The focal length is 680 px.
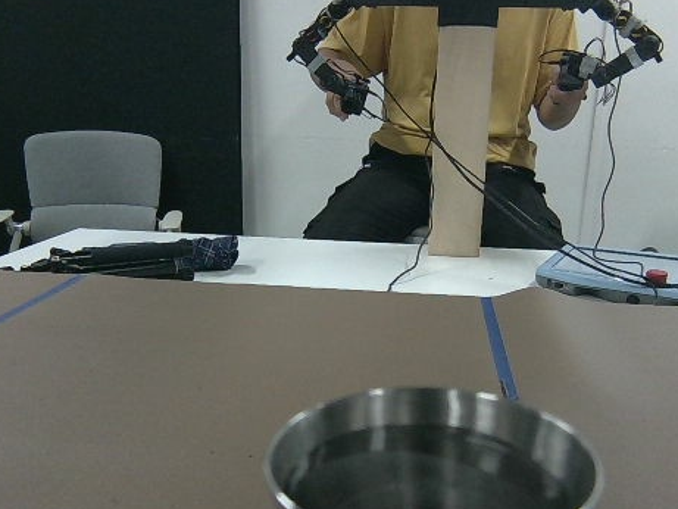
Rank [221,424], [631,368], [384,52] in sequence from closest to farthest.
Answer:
[221,424], [631,368], [384,52]

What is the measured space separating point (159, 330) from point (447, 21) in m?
0.827

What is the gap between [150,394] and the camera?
1.409 feet

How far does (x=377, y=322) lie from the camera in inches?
22.42

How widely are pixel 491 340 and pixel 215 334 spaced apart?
0.217 m

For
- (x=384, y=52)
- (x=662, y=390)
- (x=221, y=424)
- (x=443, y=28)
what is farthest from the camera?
(x=384, y=52)

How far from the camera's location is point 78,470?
34.4 cm

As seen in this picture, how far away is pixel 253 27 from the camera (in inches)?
95.25

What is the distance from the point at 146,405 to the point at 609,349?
34.0 cm

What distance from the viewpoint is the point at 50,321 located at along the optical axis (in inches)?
22.16

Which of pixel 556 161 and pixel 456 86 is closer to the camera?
pixel 456 86

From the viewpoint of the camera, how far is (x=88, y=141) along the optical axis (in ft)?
7.591

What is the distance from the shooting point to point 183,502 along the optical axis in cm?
31.6

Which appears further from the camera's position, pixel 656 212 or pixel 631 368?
pixel 656 212

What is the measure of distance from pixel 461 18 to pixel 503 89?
48.6 cm

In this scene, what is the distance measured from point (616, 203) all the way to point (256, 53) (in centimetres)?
138.5

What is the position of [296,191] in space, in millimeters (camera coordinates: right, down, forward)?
(-156, -229, 2542)

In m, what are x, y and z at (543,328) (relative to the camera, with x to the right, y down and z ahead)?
(0.169, 0.061, 0.557)

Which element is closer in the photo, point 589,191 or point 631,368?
point 631,368

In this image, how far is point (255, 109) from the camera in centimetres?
248.3

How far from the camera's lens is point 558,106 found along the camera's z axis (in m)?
1.605

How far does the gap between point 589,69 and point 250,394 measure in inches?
42.43

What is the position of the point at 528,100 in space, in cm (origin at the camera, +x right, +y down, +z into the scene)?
(45.3, -36.5, 164.3)
